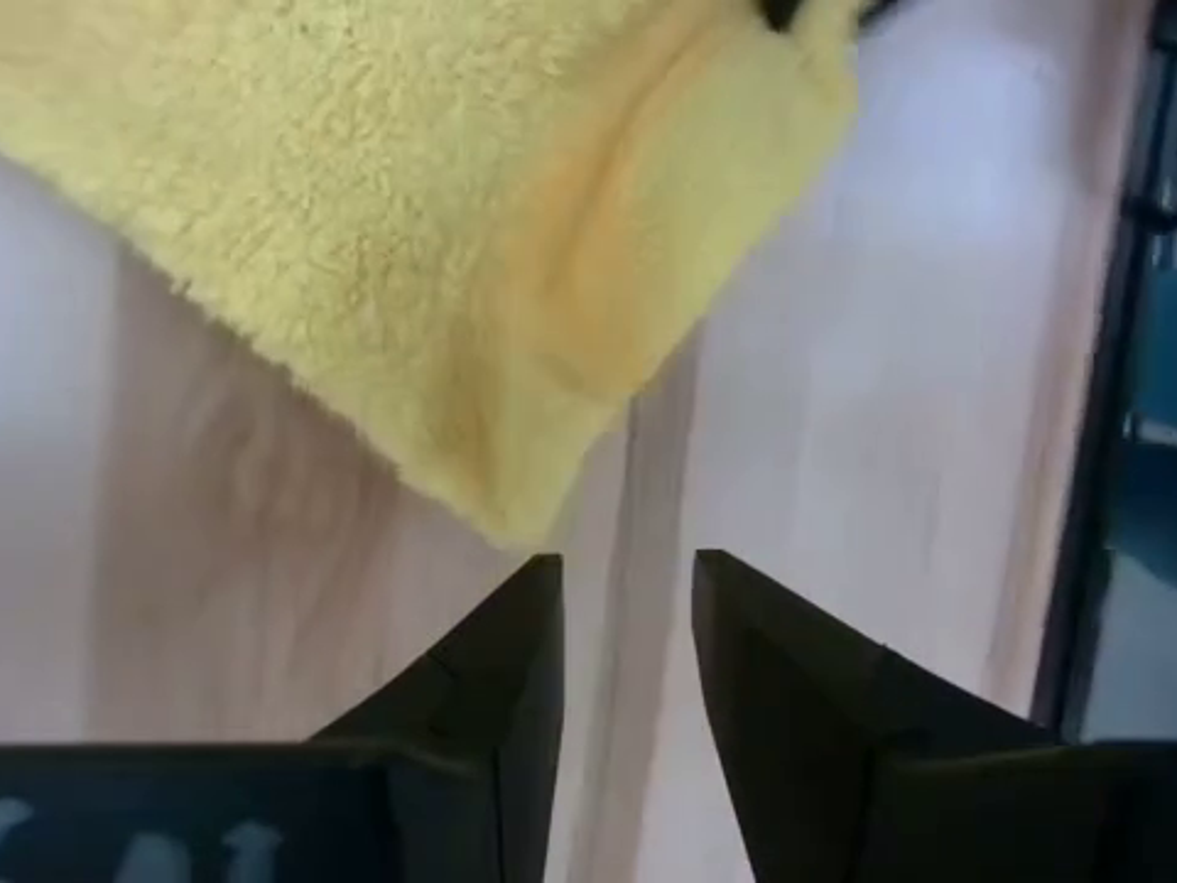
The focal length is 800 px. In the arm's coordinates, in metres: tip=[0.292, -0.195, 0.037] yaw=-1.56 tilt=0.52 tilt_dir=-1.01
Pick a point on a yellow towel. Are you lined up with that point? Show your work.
Yellow towel: pixel (454, 187)
Where the gripper would land: (517, 540)
Error right in the image ≈ -0.011 m
Error up in the image ≈ 0.060 m
Image right, in the arm's axes = (cos(yaw), sin(yaw)) = (cos(-1.56), sin(-1.56)) = (0.011, -1.000)
Image up, in the arm's axes = (-sin(yaw), cos(yaw)) = (1.000, 0.011)
Move = error right · image right + error up · image up = -0.011 · (0.011, -1.000) + 0.060 · (1.000, 0.011) = (0.060, 0.012) m
Target = tip + move = (0.292, -0.195) + (0.060, 0.012) = (0.352, -0.183) m
Length of the move = √(0.060² + 0.012²) = 0.061 m
Lined up (within 0.02 m)? 0.061 ≥ 0.02, so no
